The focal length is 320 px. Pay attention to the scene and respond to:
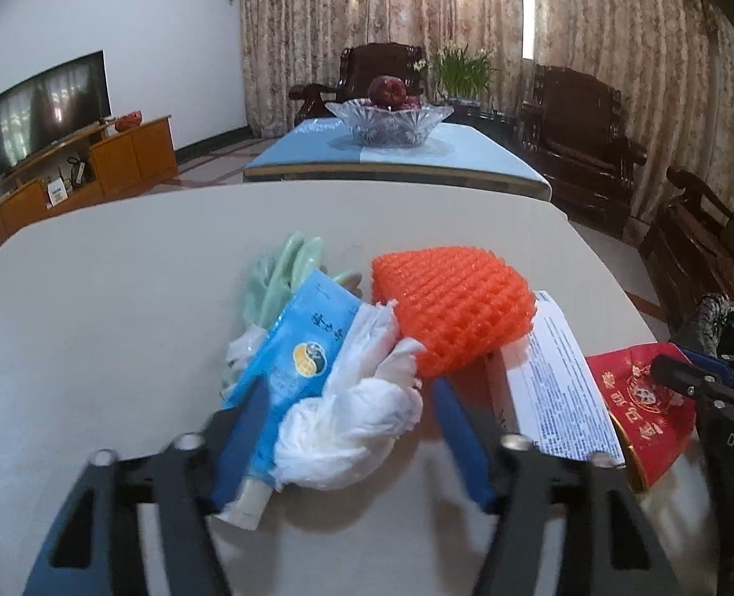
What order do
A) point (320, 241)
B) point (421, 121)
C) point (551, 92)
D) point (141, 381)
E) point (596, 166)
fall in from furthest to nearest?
1. point (551, 92)
2. point (596, 166)
3. point (421, 121)
4. point (320, 241)
5. point (141, 381)

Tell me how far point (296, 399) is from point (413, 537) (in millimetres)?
83

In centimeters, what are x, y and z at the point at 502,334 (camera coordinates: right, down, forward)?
(6.5, 1.7, 14.1)

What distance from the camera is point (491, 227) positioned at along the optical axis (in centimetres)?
32.2

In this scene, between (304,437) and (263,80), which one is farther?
(263,80)

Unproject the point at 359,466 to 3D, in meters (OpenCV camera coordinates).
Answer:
(-0.002, 0.064, 0.107)

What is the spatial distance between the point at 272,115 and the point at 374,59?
1517 millimetres

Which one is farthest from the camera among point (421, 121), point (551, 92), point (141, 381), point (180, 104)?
point (180, 104)

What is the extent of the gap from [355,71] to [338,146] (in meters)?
2.313

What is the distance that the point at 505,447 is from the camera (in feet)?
0.236

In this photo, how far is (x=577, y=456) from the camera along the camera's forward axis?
0.327 ft

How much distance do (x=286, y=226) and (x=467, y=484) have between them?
0.295m

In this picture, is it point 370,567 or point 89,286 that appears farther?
point 89,286

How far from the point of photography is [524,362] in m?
0.141

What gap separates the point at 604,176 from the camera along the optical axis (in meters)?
1.358

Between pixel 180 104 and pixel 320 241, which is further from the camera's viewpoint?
pixel 180 104

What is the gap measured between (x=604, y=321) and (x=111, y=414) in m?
0.368

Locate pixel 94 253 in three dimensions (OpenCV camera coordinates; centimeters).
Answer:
(-35.7, -6.2, 29.9)

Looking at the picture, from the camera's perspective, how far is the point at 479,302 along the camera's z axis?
147mm

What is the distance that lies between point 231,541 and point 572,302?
0.936ft

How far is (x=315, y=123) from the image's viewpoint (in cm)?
88.5

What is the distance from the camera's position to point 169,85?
2.141 meters

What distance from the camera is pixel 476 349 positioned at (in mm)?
138
